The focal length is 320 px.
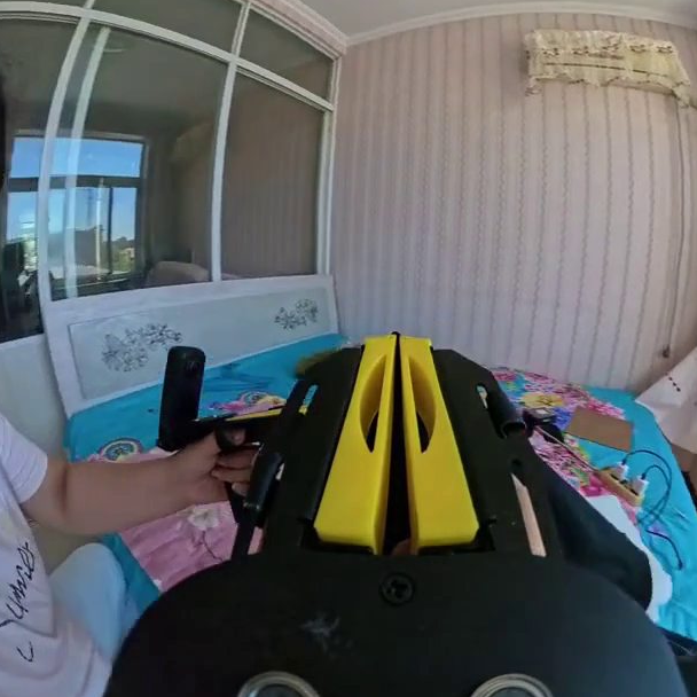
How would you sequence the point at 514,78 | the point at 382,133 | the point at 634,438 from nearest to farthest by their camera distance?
the point at 634,438 < the point at 514,78 < the point at 382,133

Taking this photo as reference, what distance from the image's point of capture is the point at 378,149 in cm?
209.0

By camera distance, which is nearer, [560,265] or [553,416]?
[553,416]

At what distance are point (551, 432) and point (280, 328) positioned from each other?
1730 mm

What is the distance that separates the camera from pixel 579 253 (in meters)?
1.50

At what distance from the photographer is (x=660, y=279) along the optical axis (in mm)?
1231

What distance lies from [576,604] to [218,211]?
2116 mm

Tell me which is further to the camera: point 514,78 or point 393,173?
point 393,173

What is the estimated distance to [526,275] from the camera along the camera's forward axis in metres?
1.73

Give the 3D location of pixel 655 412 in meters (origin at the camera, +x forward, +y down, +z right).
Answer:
(1.205, 0.370, 1.633)

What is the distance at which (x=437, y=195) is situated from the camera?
1934 millimetres

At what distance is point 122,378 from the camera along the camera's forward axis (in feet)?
4.53

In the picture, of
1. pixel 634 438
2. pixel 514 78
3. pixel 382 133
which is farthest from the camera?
pixel 382 133

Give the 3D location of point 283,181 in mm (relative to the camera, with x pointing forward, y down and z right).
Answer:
(2187, -1214, -510)

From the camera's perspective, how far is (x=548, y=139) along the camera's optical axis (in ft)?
4.67

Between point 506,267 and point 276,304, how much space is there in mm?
1506

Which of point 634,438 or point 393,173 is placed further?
point 393,173

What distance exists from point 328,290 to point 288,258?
1.313 feet

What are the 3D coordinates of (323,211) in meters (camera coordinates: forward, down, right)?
(2.411, -1.069, -0.217)

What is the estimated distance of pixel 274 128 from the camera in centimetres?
199.0

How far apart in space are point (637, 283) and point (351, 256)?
1993mm

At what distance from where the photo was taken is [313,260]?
252.9 cm

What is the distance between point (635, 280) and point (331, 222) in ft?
7.20
